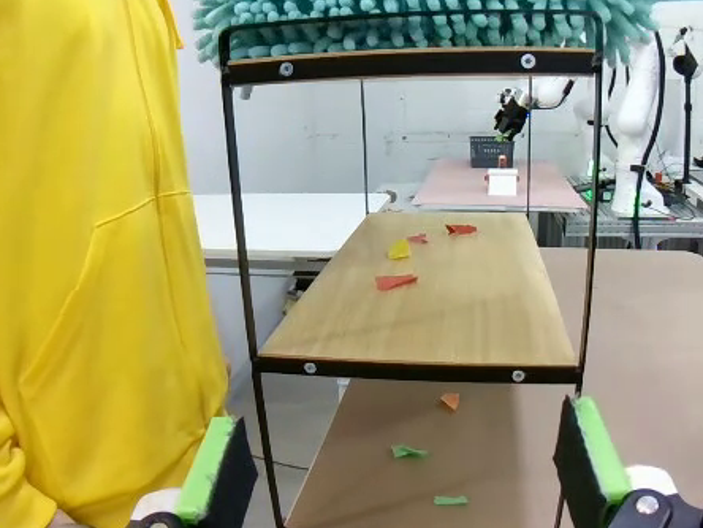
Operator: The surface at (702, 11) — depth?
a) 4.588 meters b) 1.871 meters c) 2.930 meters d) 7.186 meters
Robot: c)
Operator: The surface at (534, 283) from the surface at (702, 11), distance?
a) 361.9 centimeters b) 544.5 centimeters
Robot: a)
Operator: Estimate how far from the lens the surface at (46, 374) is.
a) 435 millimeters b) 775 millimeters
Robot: a)
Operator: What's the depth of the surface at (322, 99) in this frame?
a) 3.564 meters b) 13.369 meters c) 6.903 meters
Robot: a)
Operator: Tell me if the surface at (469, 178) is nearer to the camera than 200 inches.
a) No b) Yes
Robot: b)
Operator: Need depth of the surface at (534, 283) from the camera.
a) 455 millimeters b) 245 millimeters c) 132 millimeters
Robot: a)
